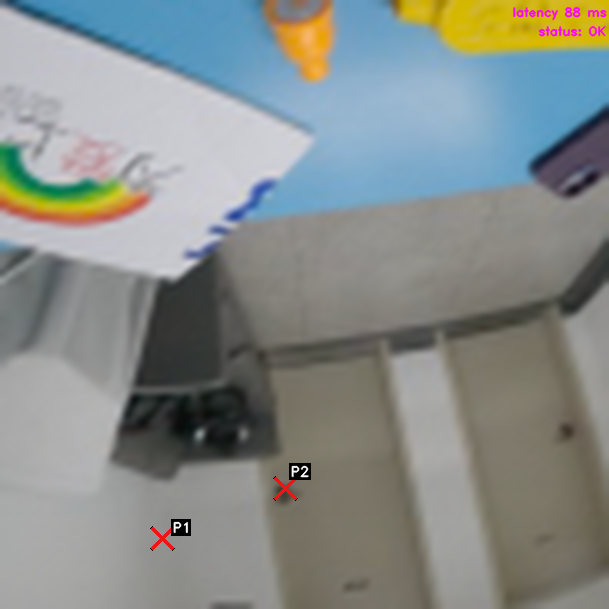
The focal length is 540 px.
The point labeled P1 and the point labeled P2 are eighty-six centimetres apart.
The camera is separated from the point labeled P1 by three hundred four centimetres.
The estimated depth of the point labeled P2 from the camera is three hundred thirty-seven centimetres.
